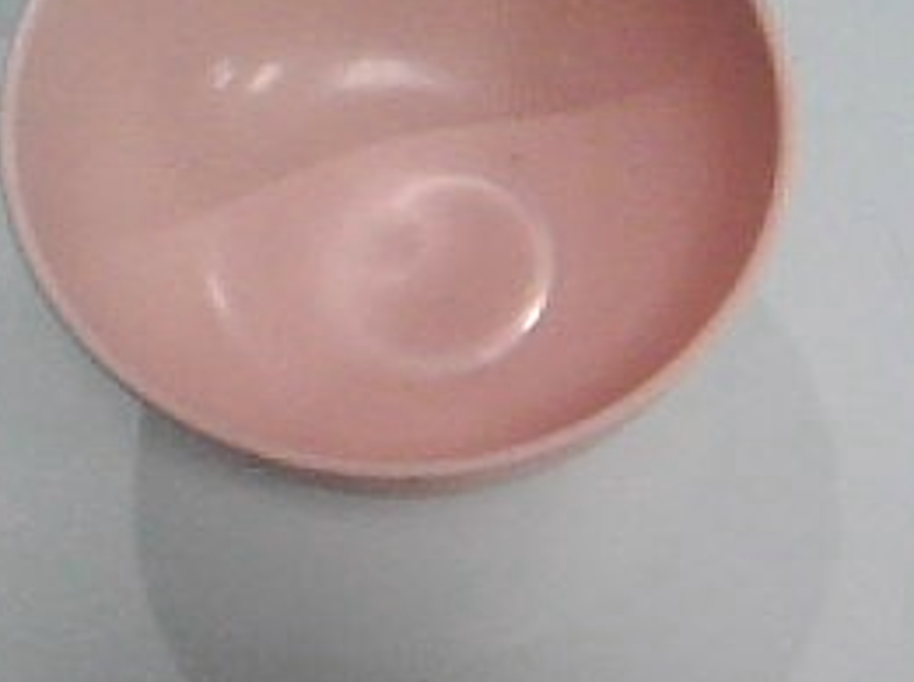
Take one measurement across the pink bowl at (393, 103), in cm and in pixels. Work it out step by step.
Physical span ≈ 13.4 cm
Edges: (1, 134), (782, 134)
Span in pixels = 782 − 1 = 781 px
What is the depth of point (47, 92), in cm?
30.4
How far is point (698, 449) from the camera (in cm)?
34.4
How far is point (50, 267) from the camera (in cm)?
28.0
